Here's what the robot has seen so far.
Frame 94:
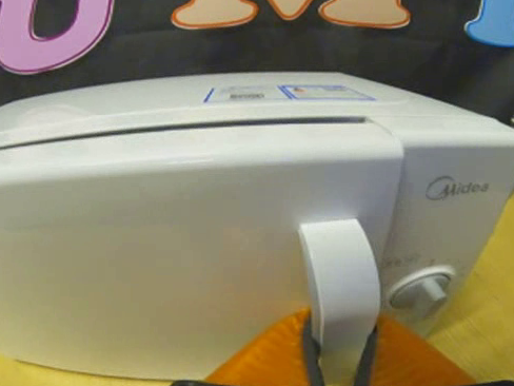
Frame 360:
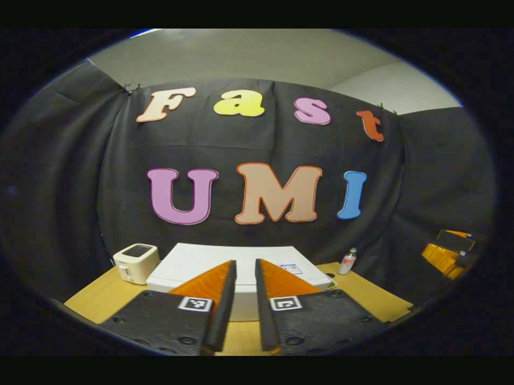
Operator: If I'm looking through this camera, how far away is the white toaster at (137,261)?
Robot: 0.417 m
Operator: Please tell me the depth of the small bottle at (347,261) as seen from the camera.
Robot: 0.612 m
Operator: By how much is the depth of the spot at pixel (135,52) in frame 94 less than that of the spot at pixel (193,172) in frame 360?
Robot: 0.179 m
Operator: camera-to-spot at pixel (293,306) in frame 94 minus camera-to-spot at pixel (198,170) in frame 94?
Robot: 0.038 m
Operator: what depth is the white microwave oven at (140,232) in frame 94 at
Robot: 0.118 m
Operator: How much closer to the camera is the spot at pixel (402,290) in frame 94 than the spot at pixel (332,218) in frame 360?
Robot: 0.571 m
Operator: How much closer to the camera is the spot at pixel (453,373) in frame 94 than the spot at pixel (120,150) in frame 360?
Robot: 0.467 m
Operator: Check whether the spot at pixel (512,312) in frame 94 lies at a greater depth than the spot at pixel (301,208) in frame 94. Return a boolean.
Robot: True
